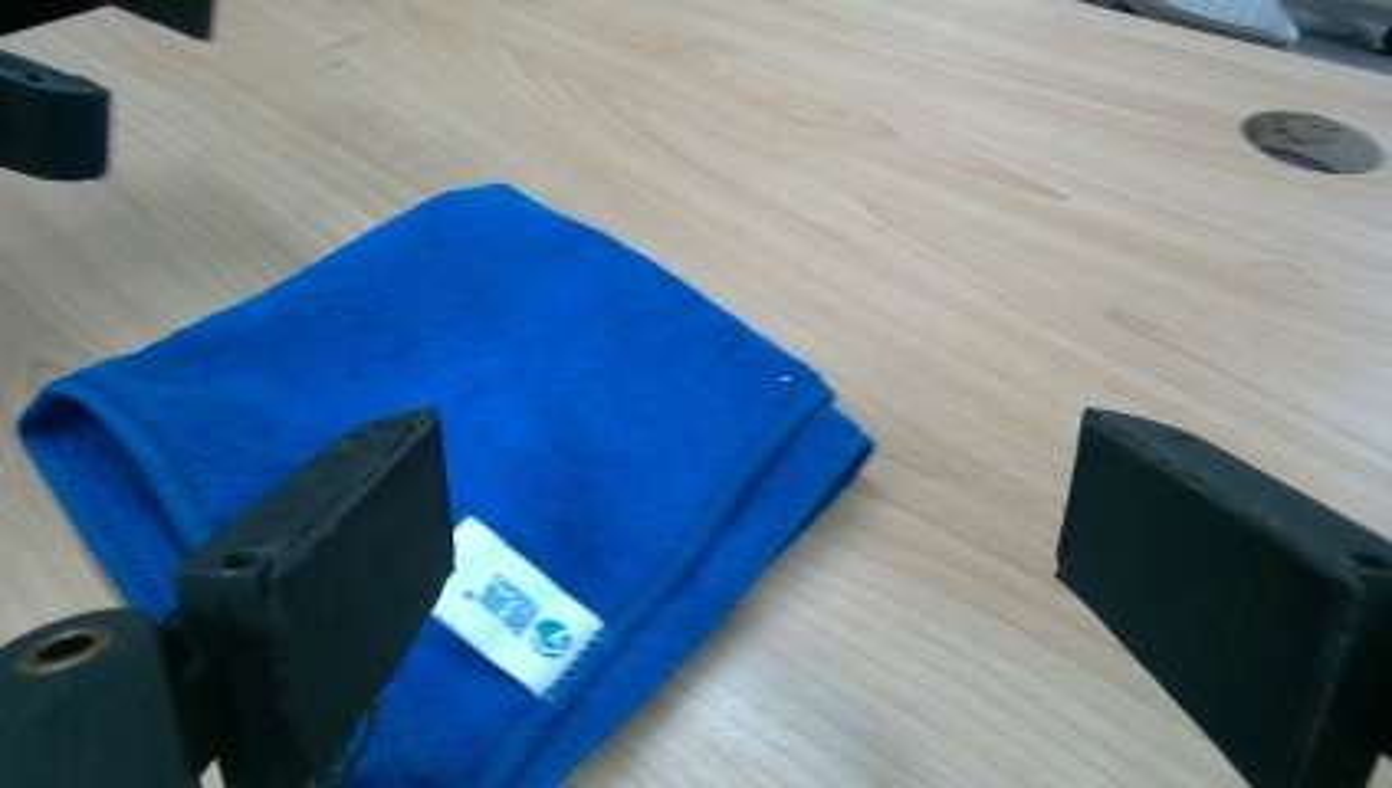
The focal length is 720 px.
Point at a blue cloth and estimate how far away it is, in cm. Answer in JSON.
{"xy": [654, 448], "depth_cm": 17.6}
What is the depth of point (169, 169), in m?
0.291
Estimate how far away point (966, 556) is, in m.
0.172
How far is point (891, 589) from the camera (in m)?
0.167
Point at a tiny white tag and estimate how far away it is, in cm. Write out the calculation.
Position in the image: (503, 609)
Edge pixels: (474, 645), (537, 568)
Size in pixels = sqrt((537 - 474)^2 + (645 - 568)^2) = 99 px
True size ≈ 1.9 cm
Depth = focal length * true size / size in pixels = 720 * 1.9 / 99 = 13.8 cm
